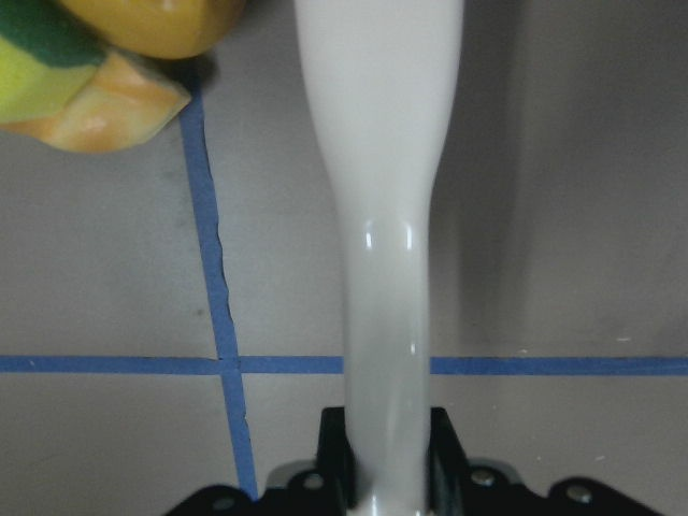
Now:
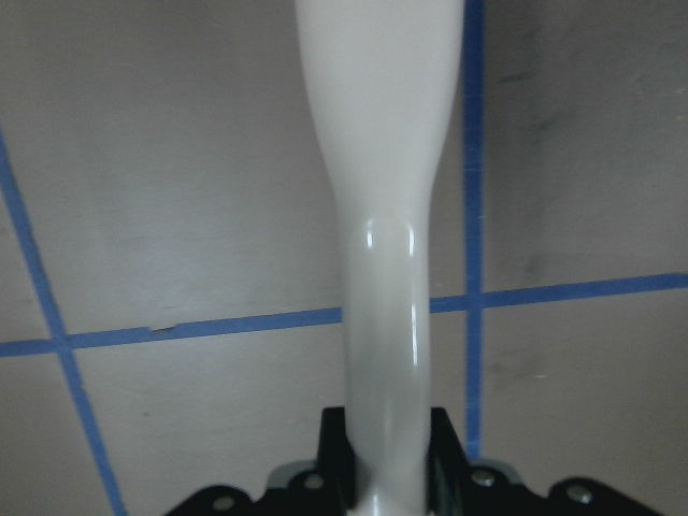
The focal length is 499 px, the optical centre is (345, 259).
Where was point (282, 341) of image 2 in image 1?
[504, 388]
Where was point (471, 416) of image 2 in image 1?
out of view
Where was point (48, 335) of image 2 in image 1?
[217, 355]
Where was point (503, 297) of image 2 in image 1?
out of view
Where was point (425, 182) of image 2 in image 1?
moved
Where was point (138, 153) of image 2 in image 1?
hidden
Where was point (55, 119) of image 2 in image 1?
[283, 82]
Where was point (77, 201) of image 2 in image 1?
[288, 193]
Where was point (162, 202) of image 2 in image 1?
hidden
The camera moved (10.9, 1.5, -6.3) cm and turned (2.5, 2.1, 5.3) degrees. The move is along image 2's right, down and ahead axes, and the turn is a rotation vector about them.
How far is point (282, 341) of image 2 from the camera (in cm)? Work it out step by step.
Match in image 1: (504, 388)
Lens distortion: small
Without the rotation = (504, 388) rotated by (-2.5, -2.1, -5.3) degrees = (498, 395)
Disparity in x = 498 - 282 = 216 px
Pixels from centre = 498 - 345 = 153 px
Depth = (focal length * move right - pixels from centre * move ahead) / disparity = (499 * 10.9 - 153 * (-6.3)) / 216 = (5439.1 - (-963.9)) / 216 = 6403 / 216 = 29.6 cm
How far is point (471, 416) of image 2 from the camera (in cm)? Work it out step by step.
Match in image 1: out of view, so can't triangulate
Depth by eye ≈ 31.9 cm
